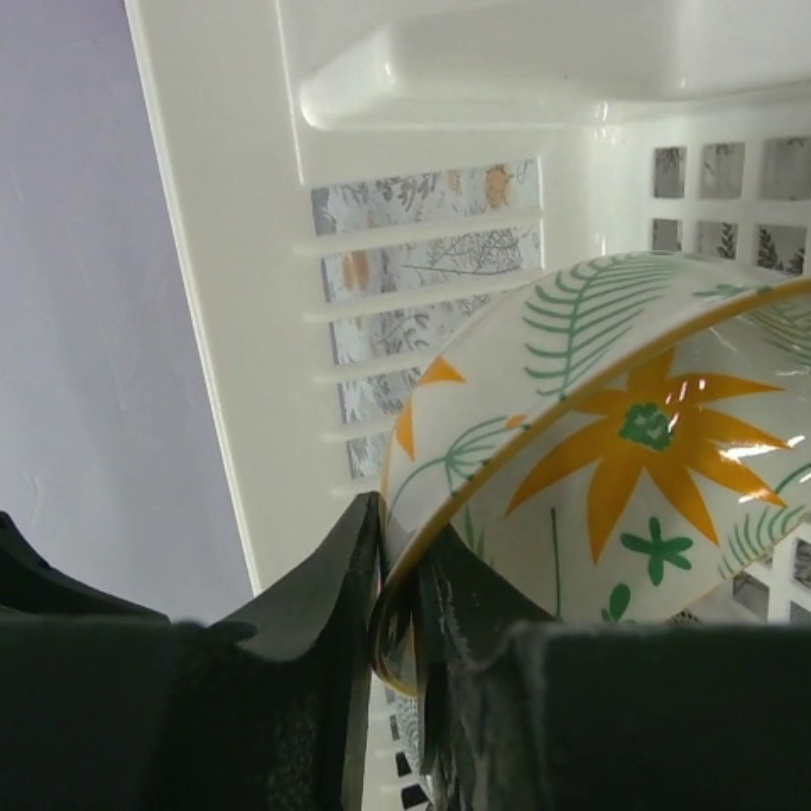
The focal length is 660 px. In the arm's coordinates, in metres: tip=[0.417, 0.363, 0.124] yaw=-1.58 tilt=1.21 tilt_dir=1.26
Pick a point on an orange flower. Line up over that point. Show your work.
Orange flower: at (658, 429)
Where the gripper would land: (593, 445)
Offset right in the image ≈ 0.002 m
Offset up in the image ≈ 0.002 m
Image right, in the arm's axes = (cos(yaw), sin(yaw)) = (cos(-1.58), sin(-1.58)) = (-0.009, -1.000)
Image up, in the arm's axes = (-sin(yaw), cos(yaw)) = (1.000, -0.009)
Move = offset right × image right + offset up × image up = 0.002 × (-0.009, -1.000) + 0.002 × (1.000, -0.009) = (0.002, -0.002) m
Target = tip + move = (0.417, 0.363) + (0.002, -0.002) = (0.419, 0.361) m
Distance to move = √(0.002² + (-0.002)²) = 0.003 m
Lined up to begin with (within 0.02 m)? 0.003 < 0.02, so yes
